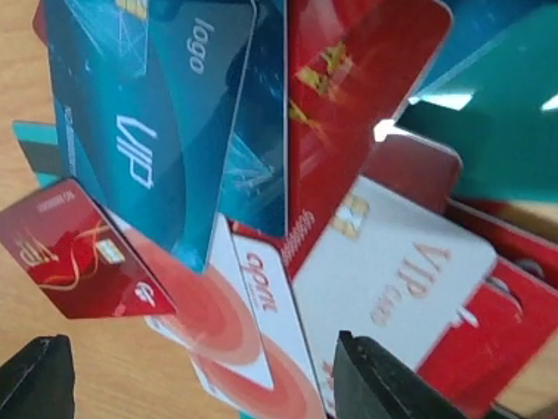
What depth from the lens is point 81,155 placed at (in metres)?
0.154

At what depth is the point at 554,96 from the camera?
0.090 meters

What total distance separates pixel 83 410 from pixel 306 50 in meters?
0.276

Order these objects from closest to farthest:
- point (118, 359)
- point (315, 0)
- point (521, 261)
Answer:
point (315, 0), point (521, 261), point (118, 359)

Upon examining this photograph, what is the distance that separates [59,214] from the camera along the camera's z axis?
182 mm

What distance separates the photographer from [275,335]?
0.158 m

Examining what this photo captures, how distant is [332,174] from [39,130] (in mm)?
96

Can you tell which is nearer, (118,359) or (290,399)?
(290,399)

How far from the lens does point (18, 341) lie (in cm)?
29.4

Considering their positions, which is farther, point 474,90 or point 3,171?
point 3,171

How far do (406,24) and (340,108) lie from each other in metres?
0.020

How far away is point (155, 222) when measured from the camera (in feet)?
0.501

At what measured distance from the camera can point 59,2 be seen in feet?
0.388

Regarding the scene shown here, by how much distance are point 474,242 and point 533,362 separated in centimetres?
3.7

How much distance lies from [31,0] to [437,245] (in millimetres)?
106

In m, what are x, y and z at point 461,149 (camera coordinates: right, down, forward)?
(0.030, -0.010, 0.101)

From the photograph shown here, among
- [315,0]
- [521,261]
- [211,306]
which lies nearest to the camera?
[315,0]

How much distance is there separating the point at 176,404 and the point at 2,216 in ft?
0.340

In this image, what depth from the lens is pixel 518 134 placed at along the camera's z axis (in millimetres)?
96

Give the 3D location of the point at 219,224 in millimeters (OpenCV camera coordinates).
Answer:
(-14, 4, 139)

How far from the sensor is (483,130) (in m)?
0.098

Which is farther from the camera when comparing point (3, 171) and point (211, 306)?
point (3, 171)

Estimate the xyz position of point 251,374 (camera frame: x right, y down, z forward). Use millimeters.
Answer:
(-9, 49, 179)
